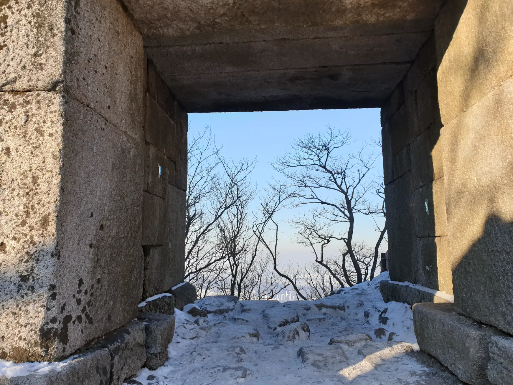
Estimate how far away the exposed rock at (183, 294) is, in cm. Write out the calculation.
Edge pixels: (174, 305), (196, 293)
True size ≈ 24.7 cm
Apparent size = √((196 - 174)² + (305 - 293)²) = 25 px
Focal length ≈ 370 px
Distance = focal length × true size / apparent size = 370 × 24.7 / 25 = 365.6 cm
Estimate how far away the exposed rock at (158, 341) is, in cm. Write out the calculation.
Edge pixels: (154, 312), (154, 369)
True size ≈ 34.9 cm
Apparent size = 369 - 312 = 57 px
Distance = focal length × true size / apparent size = 370 × 34.9 / 57 = 226.5 cm
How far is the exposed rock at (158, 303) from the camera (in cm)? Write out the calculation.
Edge pixels: (138, 304), (174, 308)
True size ≈ 28.6 cm
Apparent size = √((174 - 138)² + (308 - 304)²) = 36 px
Distance = focal length × true size / apparent size = 370 × 28.6 / 36 = 293.9 cm
